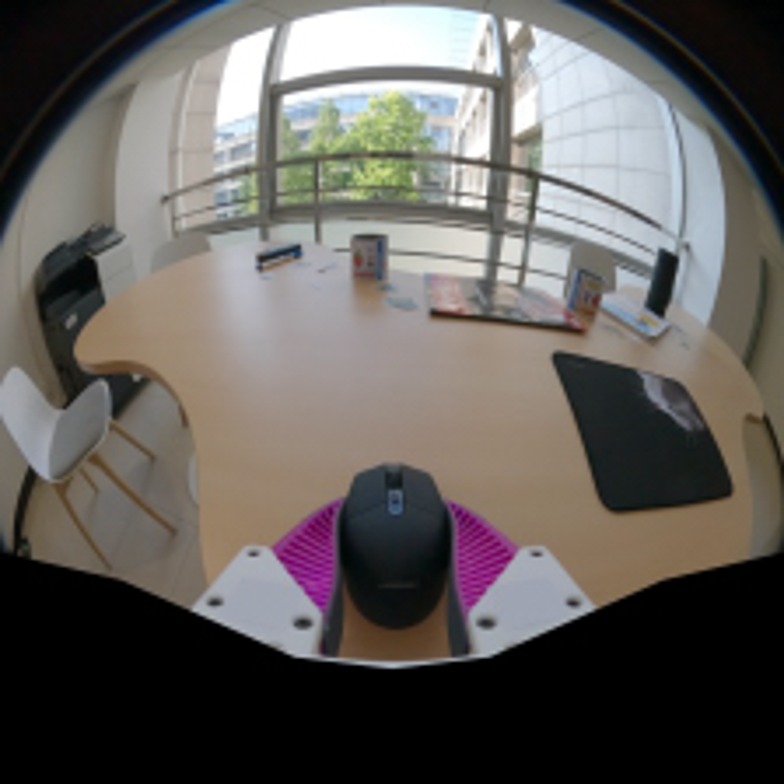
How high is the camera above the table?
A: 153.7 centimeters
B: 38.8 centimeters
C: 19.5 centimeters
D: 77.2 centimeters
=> C
